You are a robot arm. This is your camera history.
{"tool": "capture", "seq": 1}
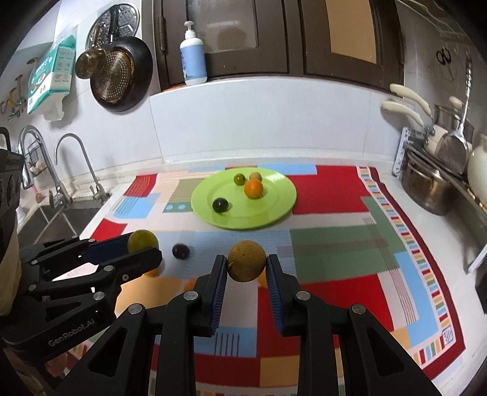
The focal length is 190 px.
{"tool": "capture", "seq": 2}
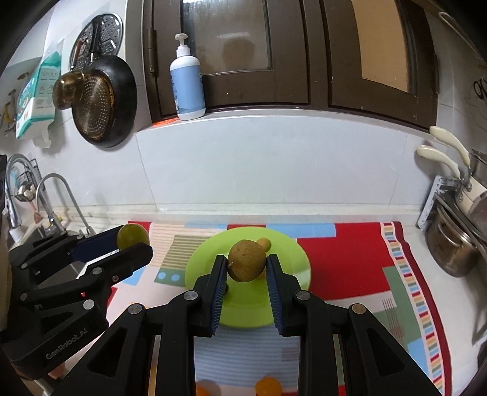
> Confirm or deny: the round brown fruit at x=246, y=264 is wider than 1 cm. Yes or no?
Yes.
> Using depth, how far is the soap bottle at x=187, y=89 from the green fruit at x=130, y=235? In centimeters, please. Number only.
29.2
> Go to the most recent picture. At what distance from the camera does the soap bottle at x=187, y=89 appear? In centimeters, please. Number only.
28.3
